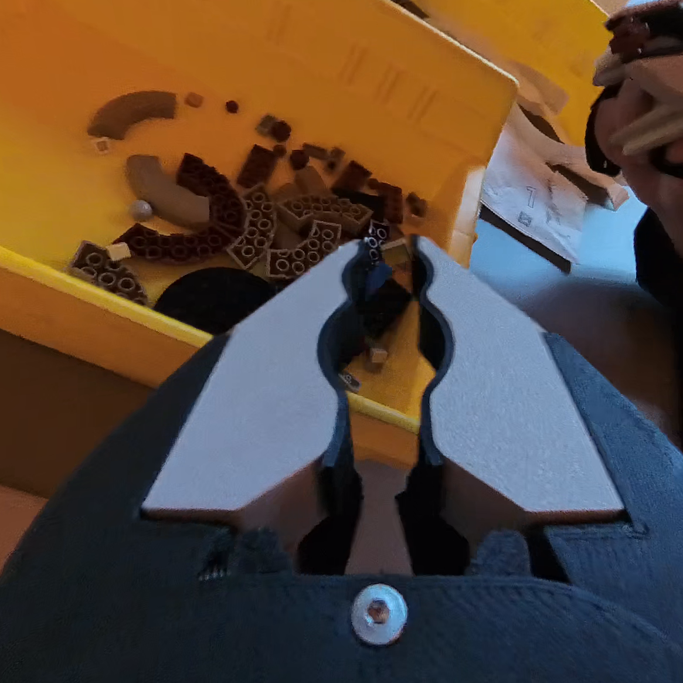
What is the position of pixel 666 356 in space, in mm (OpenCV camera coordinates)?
(257, 9, 349)

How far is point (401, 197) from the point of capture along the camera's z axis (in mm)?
306

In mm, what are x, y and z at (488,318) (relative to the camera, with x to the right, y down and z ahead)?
(31, -6, 96)

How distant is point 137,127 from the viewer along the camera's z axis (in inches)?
10.46

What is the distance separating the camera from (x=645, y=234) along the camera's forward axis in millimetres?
337

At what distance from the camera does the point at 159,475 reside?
0.246ft

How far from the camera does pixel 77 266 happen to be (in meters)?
0.224

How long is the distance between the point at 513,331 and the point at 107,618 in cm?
7.6

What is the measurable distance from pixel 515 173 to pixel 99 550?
373mm

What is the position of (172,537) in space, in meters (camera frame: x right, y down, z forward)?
(-0.021, 0.024, 0.068)

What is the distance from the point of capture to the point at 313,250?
251mm

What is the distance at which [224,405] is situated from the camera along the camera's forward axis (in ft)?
0.277

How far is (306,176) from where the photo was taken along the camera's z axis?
283 mm

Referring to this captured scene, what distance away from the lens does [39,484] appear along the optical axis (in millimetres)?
198
